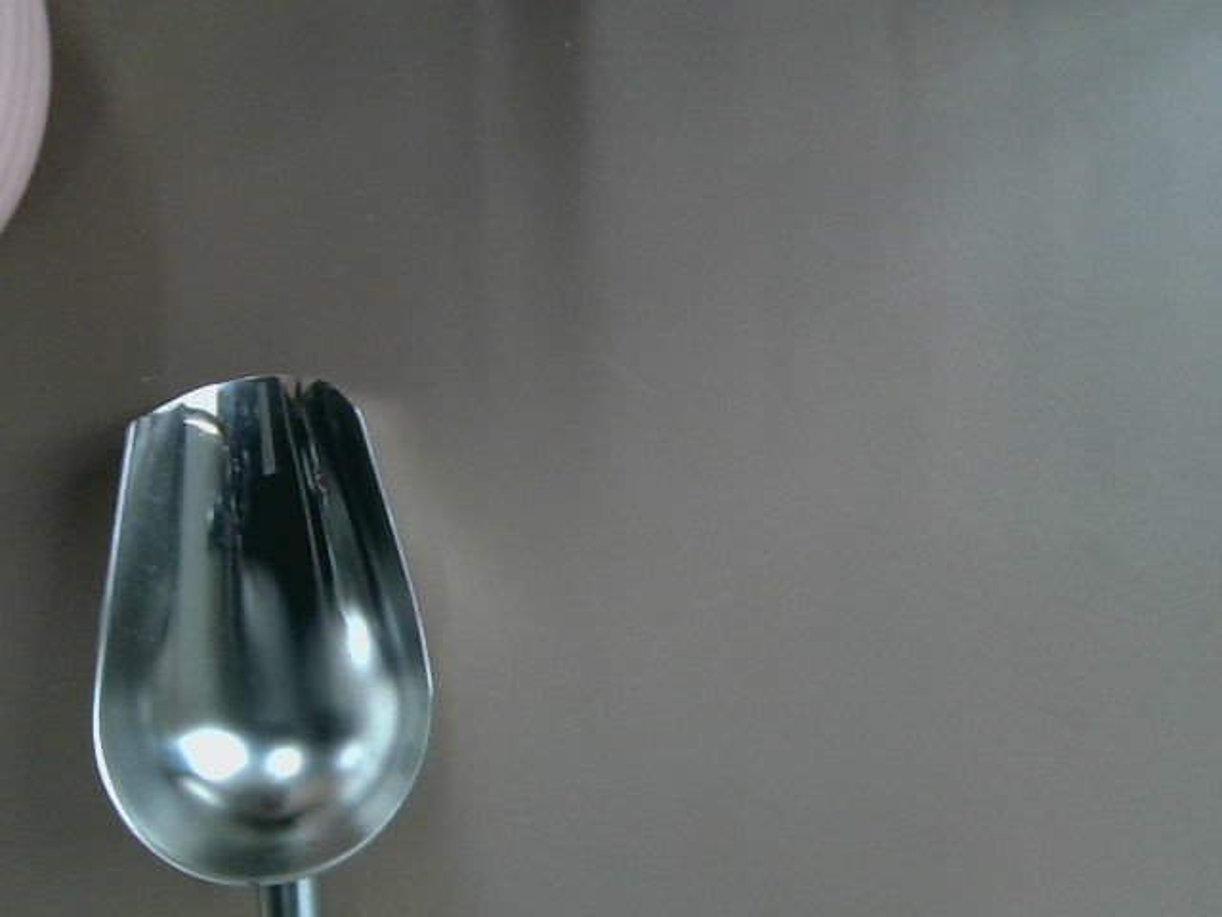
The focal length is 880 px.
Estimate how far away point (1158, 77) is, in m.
0.291
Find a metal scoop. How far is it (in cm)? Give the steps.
Pixel: (264, 688)
Endpoints: (102, 630), (425, 659)
Size in the image = sqrt((425 - 102)**2 + (659 - 630)**2) = 324 px
Actual size ~ 9.3 cm
Distance = focal length * actual size / size in the image = 880 * 9.3 / 324 = 25.3 cm
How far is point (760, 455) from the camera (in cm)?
29.5
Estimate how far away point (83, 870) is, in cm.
29.5
